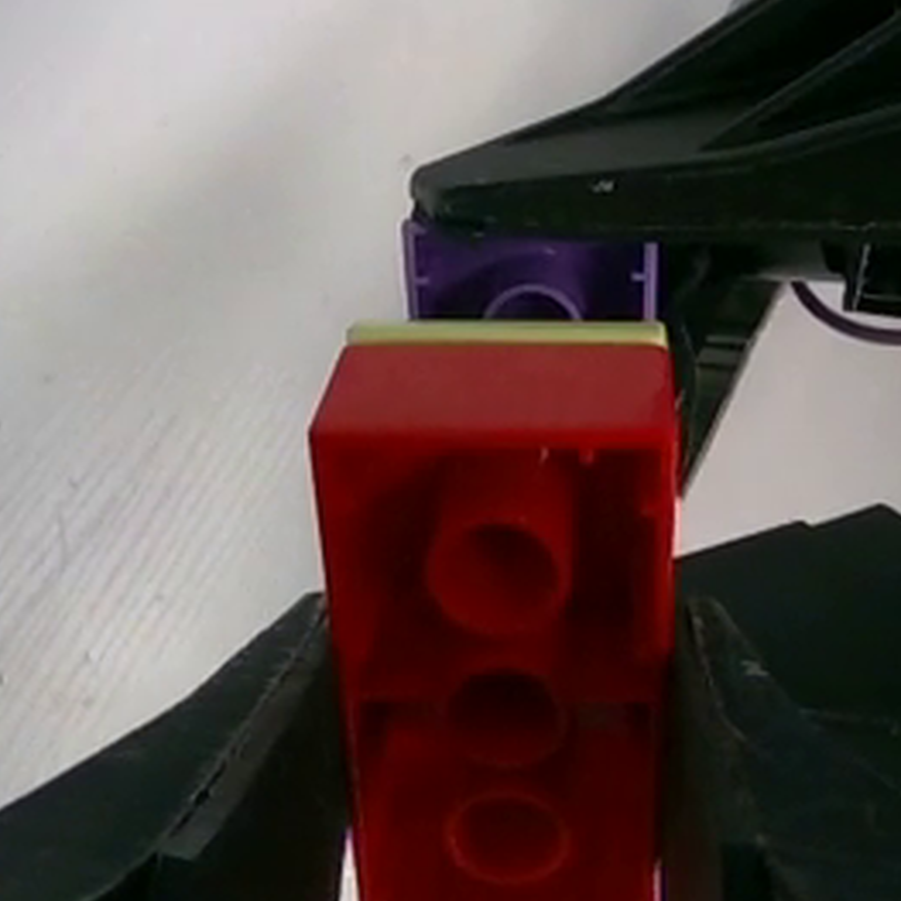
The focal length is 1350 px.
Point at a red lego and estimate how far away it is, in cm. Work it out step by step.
Location: (495, 474)
Endpoints: (334, 640), (669, 640)
Apparent size = 669 − 334 = 335 px
Physical size ≈ 3.1 cm
Depth = focal length × physical size ÷ apparent size = 1350 × 3.1 ÷ 335 = 12.5 cm
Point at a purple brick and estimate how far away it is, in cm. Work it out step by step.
Location: (457, 275)
Endpoints: (404, 270), (654, 277)
Apparent size = √((654 − 404)² + (277 − 270)²) = 250 px
Physical size ≈ 3.1 cm
Depth = focal length × physical size ÷ apparent size = 1350 × 3.1 ÷ 250 = 16.7 cm
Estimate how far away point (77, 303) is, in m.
0.317
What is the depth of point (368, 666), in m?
0.125
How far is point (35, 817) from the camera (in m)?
0.086
